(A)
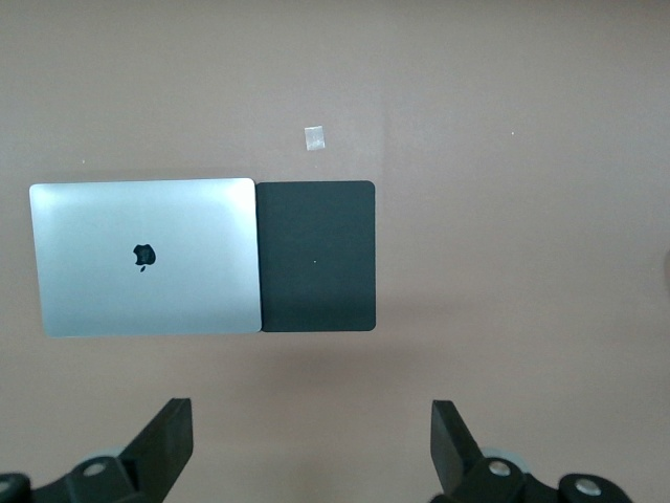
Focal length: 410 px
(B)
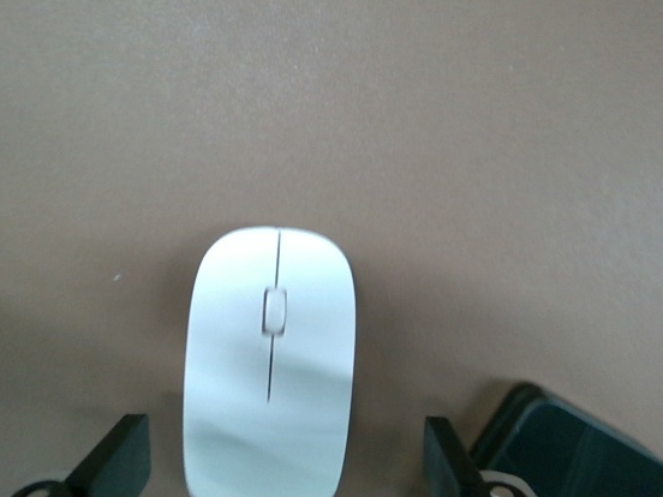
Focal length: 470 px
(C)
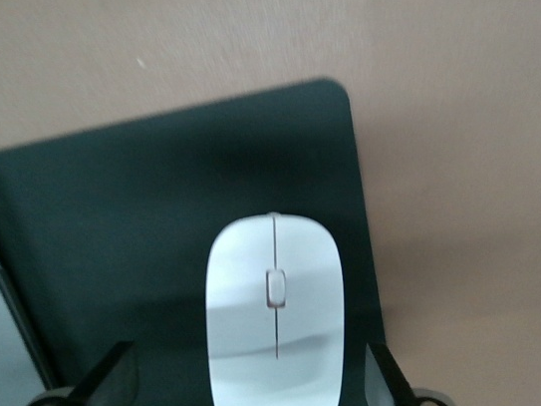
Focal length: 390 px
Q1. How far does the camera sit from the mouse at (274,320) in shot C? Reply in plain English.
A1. I'd estimate 6.4 inches.

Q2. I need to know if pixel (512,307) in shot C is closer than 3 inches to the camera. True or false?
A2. false

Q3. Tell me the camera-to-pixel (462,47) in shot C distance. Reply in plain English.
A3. The depth is 5.7 inches.

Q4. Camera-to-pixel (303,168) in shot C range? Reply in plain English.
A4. 6.2 inches, roughly.

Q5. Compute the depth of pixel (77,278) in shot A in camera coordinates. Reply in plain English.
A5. Around 21.0 inches.

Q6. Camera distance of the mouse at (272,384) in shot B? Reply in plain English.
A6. Estimated at 6.4 inches.

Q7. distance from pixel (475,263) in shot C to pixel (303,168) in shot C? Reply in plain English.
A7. Best guess: 3.6 inches.

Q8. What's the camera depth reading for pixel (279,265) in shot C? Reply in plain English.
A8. Around 6.2 inches.

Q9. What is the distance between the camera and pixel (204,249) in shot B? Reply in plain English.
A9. It's 6.7 inches away.

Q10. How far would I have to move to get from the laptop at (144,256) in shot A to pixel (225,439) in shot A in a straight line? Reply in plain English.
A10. Roughly 11.2 inches in a straight line.

